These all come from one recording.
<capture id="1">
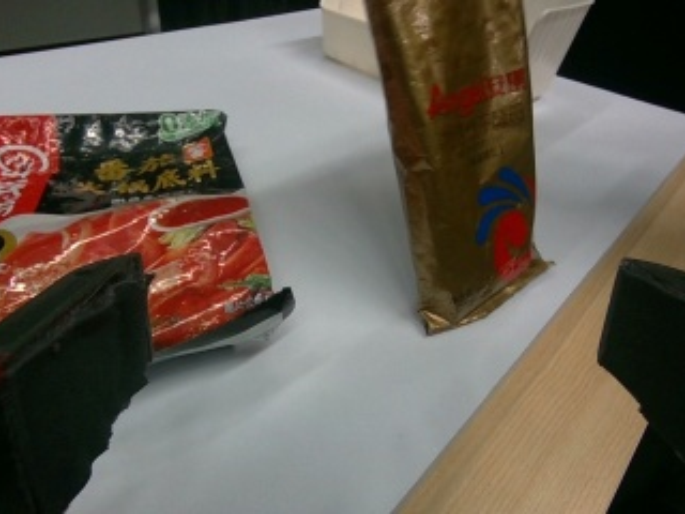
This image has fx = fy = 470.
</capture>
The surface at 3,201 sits 216 mm from the camera.
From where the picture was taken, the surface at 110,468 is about 155 mm away.
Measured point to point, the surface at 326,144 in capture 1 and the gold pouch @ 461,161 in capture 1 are 171 mm apart.
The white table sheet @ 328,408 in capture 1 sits 183 mm from the camera.
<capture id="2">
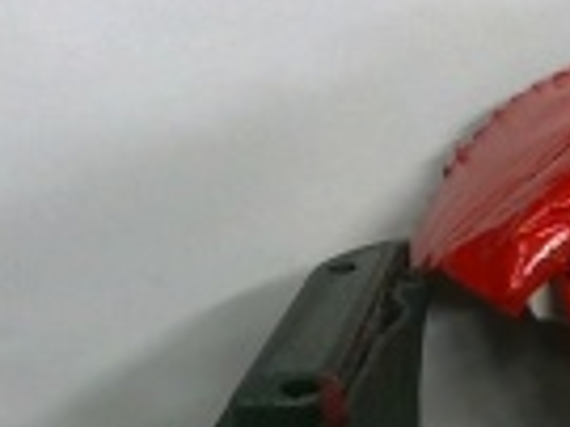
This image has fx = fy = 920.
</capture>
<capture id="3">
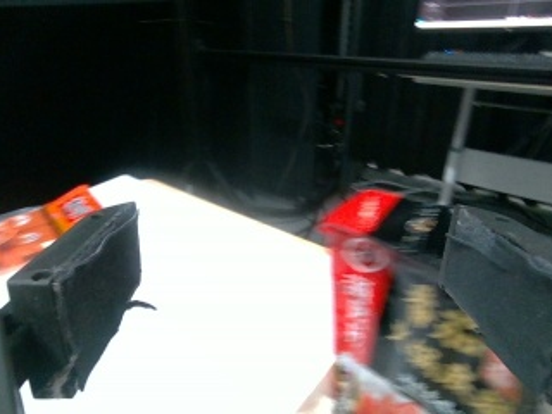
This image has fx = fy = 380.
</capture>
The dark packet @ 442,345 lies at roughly 204 mm from the camera.
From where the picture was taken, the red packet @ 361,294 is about 242 mm away.
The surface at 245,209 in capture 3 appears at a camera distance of 1811 mm.
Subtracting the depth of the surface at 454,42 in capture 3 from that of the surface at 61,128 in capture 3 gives -447 mm.
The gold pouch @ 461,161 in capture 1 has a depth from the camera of 198 mm.
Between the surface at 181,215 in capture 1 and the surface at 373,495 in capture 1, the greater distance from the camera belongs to the surface at 181,215 in capture 1.
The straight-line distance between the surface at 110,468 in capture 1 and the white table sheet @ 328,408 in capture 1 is 79 mm.
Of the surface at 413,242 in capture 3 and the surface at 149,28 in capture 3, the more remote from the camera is the surface at 149,28 in capture 3.
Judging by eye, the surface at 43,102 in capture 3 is 1166 mm from the camera.
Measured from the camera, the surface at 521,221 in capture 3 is 1789 mm away.
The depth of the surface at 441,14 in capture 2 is 137 mm.
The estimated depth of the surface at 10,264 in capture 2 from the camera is 123 mm.
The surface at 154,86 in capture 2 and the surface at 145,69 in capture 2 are 3 mm apart.
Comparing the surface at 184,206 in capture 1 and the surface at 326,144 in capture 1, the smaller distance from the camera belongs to the surface at 184,206 in capture 1.
